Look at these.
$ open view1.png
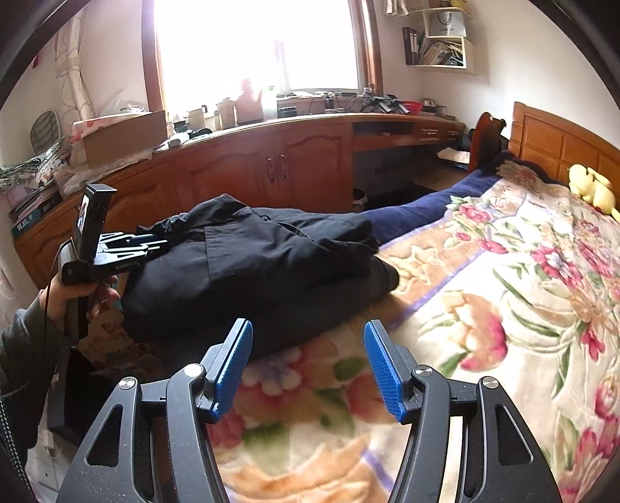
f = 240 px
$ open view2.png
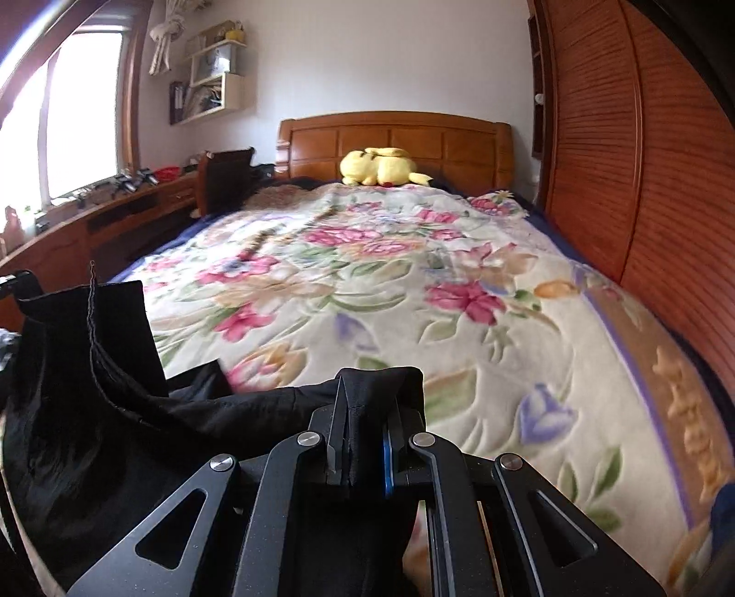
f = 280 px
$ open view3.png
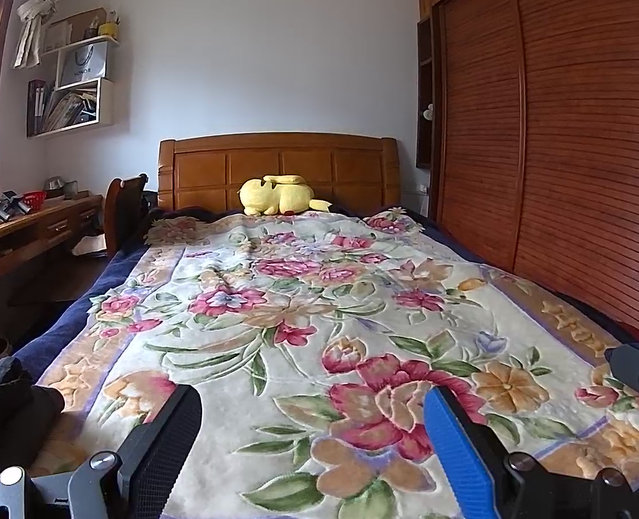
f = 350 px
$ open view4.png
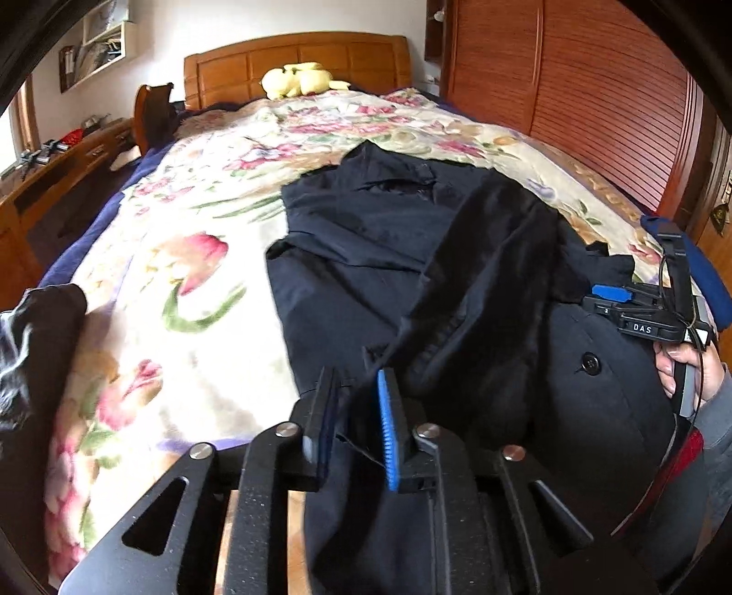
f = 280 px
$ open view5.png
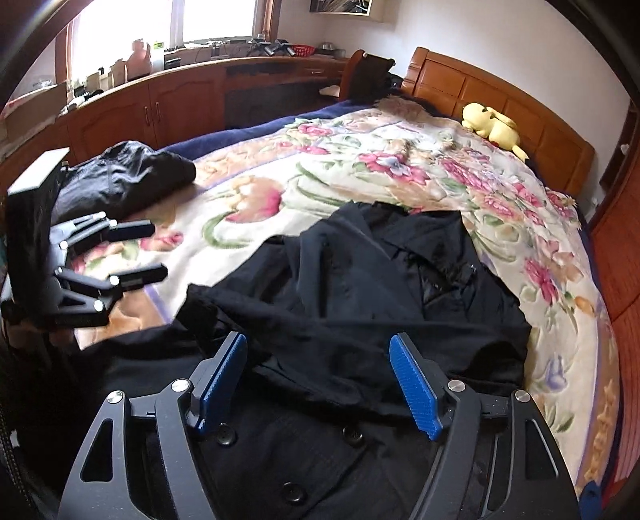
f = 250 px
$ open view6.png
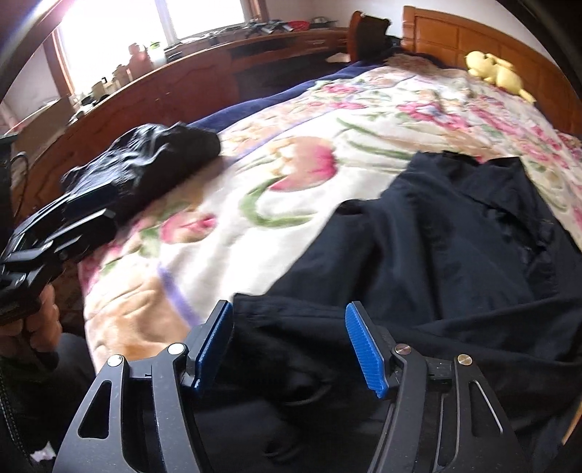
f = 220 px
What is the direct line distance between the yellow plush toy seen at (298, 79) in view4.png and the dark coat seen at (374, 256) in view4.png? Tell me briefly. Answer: roughly 139.1 cm
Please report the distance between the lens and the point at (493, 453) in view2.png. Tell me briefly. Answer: Somewhere near 20.7 cm.
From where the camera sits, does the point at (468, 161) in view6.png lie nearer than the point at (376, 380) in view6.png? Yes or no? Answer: No
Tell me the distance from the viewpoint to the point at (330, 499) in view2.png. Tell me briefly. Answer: 6.2 cm.
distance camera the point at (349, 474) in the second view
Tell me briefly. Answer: I'd say 6.6 cm.
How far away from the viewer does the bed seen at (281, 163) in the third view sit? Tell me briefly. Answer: Looks like 190.0 cm.
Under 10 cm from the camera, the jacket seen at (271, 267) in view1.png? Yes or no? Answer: No
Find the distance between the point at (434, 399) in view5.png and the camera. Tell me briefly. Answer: Maybe 6.7 cm.
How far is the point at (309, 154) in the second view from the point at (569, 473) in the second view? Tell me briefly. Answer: Around 173.8 cm, point to point.
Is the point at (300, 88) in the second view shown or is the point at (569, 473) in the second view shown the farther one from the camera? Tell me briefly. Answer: My answer is the point at (300, 88) in the second view shown.
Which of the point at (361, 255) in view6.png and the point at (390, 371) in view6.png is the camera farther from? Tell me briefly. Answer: Probably the point at (361, 255) in view6.png.
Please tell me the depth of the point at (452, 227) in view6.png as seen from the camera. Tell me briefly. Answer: 19.5 cm, roughly.
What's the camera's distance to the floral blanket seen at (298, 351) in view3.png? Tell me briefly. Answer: About 66.0 cm.
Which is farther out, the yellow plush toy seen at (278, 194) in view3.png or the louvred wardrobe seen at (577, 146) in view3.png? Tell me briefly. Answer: The yellow plush toy is further away.
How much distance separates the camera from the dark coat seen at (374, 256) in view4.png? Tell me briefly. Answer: 27.1 cm, roughly.
